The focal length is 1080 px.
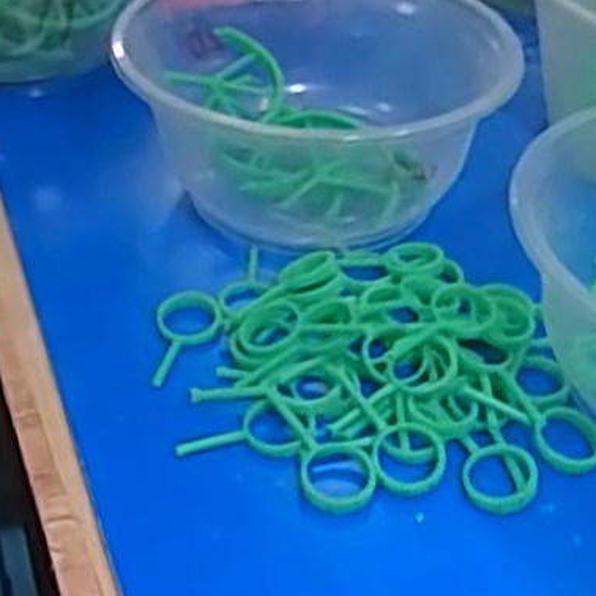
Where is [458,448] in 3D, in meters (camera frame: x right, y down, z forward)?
(0.044, 0.041, 0.300)

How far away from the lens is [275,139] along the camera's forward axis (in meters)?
0.37

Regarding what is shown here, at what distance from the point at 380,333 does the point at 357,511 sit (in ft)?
0.19

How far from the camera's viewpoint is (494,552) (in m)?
0.28

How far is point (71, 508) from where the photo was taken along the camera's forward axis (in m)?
0.29

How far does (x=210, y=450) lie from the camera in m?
0.30

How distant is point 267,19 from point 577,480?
0.22 metres

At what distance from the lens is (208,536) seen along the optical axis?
279 mm

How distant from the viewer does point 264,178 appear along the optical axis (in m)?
0.38

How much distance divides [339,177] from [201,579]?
0.502 ft

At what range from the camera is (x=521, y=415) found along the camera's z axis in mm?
305

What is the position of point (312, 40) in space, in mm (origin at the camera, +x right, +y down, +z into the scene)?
(6, -104, 431)

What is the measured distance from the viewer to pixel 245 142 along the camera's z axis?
1.233ft

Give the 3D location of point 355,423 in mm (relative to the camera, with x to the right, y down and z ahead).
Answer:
(16, 35, 305)

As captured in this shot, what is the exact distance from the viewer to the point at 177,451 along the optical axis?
0.30 meters
